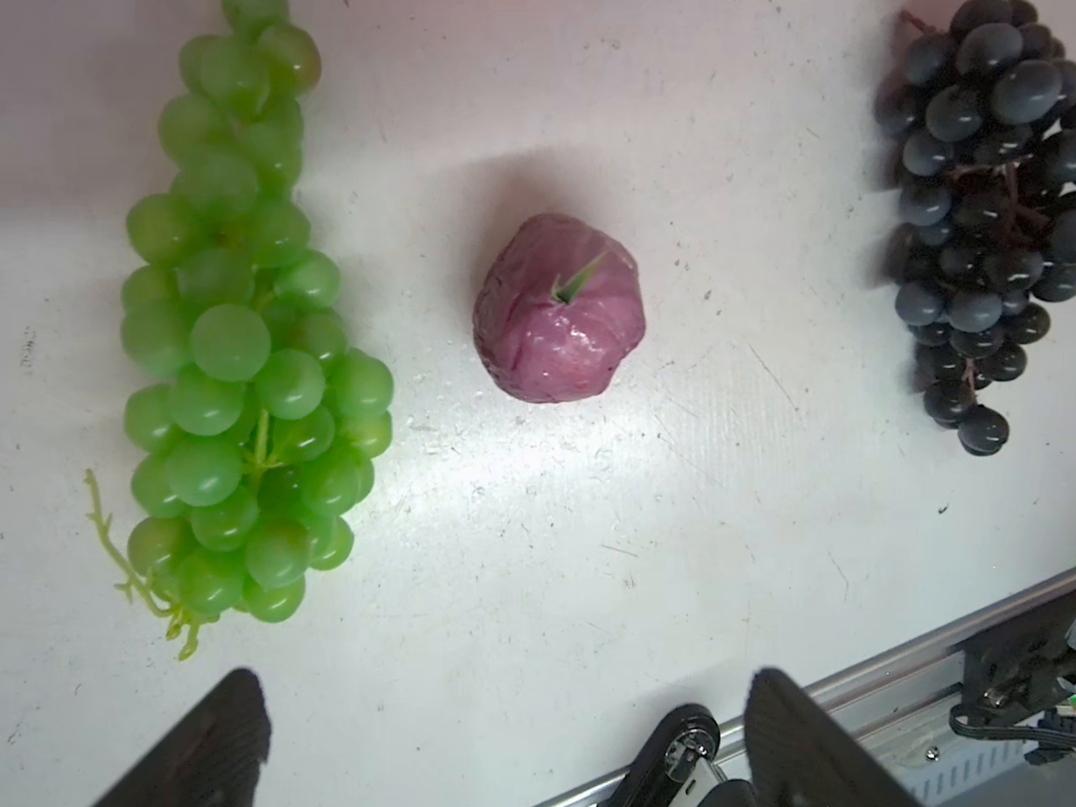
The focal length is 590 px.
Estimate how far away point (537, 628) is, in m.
0.268
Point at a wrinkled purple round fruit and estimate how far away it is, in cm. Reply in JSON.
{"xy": [560, 311], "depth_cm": 17.6}
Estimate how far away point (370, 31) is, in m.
0.190
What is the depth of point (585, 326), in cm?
17.9
